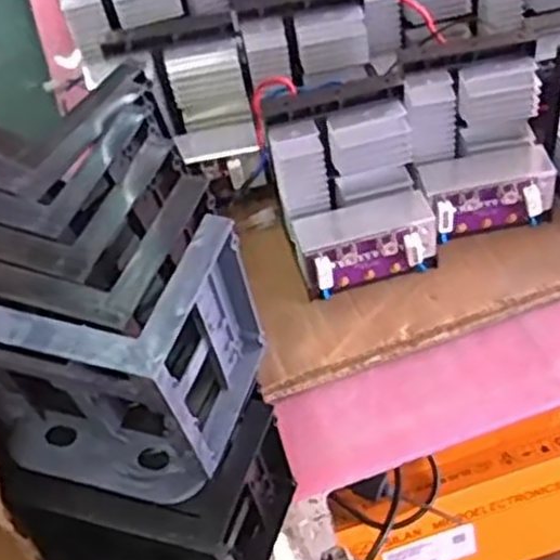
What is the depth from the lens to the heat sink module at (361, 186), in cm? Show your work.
Edge pixels: (326, 85), (374, 283)
Real size across the line of sight ≈ 14.8 cm
Size in pixels = √((374 - 326)² + (283 - 85)²) = 204 px
Focal length ≈ 790 px
Depth = focal length × real size / size in pixels = 790 × 14.8 / 204 = 57.3 cm
